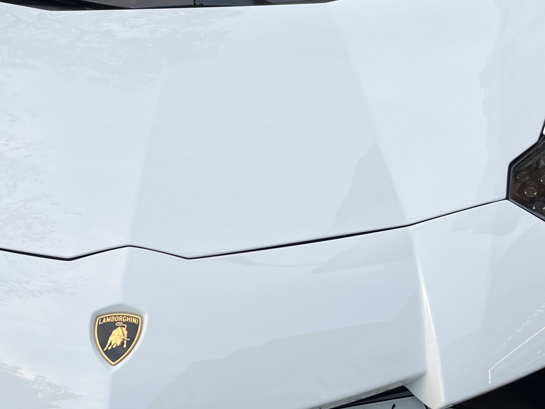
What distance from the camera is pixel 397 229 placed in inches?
56.7

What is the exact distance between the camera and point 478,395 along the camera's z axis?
136 centimetres

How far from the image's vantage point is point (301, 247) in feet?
4.64

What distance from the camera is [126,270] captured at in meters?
1.38

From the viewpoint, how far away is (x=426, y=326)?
1.36 meters

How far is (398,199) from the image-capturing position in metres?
1.48

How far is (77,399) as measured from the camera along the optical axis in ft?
4.25

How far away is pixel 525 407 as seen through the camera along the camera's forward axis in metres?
1.41
